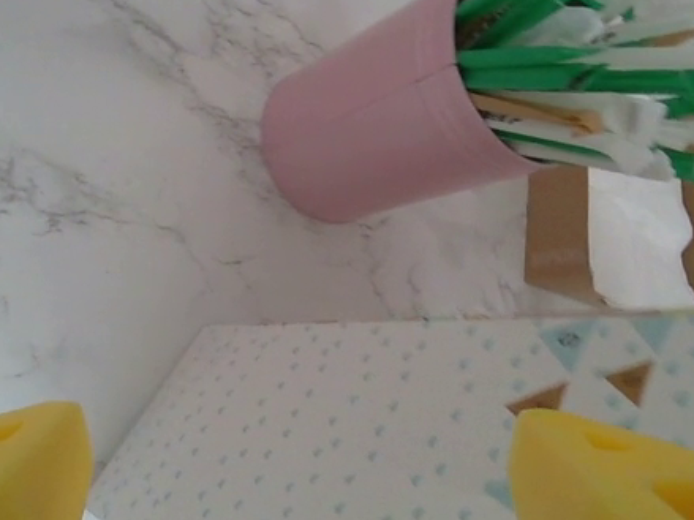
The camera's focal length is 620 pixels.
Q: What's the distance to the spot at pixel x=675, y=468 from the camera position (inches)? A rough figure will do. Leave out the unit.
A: 3
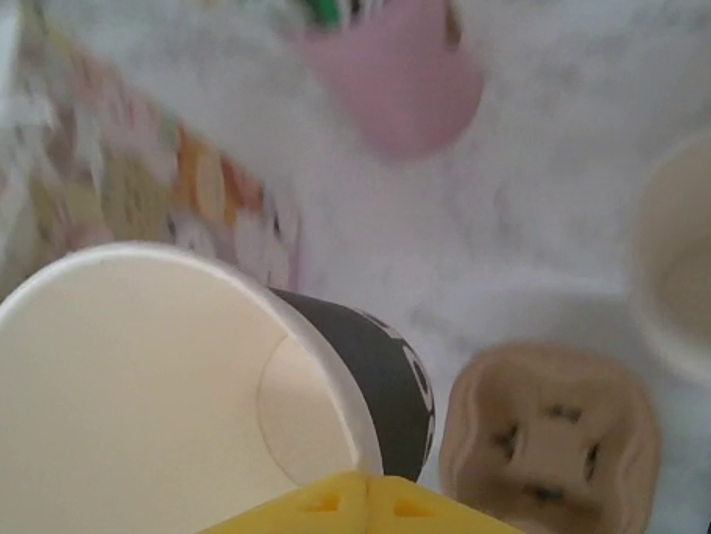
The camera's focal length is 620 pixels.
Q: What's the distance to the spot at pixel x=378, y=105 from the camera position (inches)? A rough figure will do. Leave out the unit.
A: 16
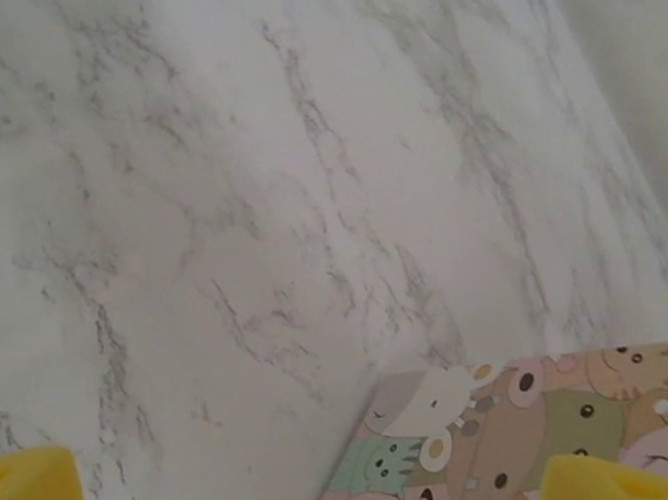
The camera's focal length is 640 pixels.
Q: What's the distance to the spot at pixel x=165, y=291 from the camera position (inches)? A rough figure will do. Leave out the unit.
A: 11
